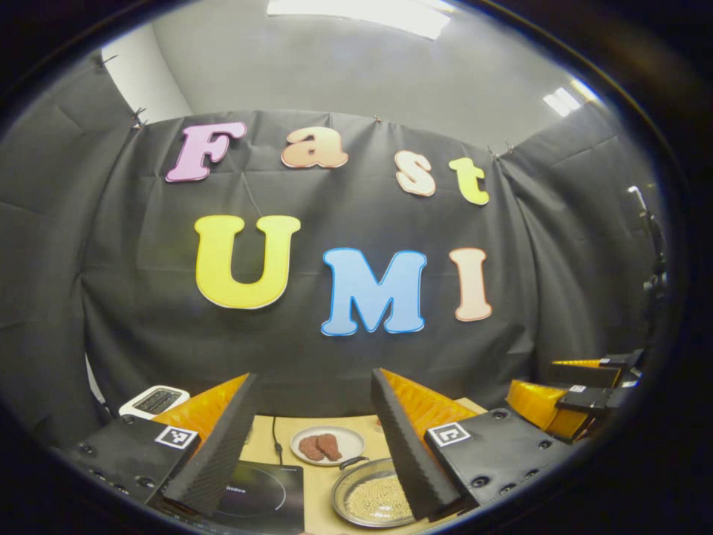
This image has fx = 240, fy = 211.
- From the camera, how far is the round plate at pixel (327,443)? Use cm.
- 48.8 centimetres
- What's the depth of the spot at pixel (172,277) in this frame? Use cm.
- 58.8 centimetres
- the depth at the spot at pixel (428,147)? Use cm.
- 103.1 centimetres
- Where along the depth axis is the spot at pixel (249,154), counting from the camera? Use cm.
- 75.1 centimetres
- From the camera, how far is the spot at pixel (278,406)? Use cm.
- 63.9 centimetres
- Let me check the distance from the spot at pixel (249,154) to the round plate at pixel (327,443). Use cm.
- 114.1 centimetres
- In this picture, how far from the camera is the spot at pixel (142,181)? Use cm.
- 58.1 centimetres
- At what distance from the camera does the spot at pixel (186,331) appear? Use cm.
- 58.2 centimetres
